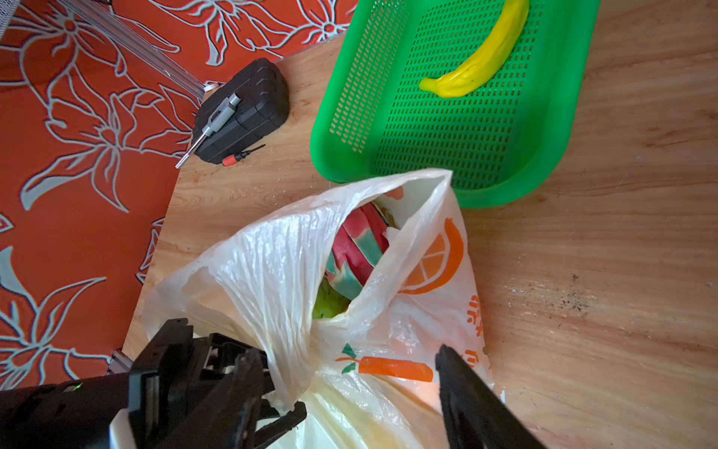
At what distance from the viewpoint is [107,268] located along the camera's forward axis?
25.03 inches

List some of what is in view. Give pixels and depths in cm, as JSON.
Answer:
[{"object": "pink dragon fruit", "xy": [359, 249], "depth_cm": 22.7}, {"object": "green basket", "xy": [324, 132], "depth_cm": 33.1}]

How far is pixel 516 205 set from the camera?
27.8 cm

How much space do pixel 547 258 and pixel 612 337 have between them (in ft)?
0.241

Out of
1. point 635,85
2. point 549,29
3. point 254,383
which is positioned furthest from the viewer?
point 549,29

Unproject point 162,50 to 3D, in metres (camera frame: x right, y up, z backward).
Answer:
(-0.522, 0.432, -0.697)

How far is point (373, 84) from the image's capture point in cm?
38.1

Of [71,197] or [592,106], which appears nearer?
[592,106]

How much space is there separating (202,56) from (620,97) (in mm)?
860

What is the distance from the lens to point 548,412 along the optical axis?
0.223 meters

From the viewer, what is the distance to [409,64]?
1.311 ft

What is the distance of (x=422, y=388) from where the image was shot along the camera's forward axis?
0.692 feet

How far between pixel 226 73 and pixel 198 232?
0.447 meters

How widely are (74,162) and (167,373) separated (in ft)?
2.354

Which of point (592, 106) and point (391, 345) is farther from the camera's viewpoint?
point (592, 106)

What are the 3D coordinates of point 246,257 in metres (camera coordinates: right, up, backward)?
(-0.072, -0.026, -0.175)

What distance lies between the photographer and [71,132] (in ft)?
1.911

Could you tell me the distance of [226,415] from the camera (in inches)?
2.64
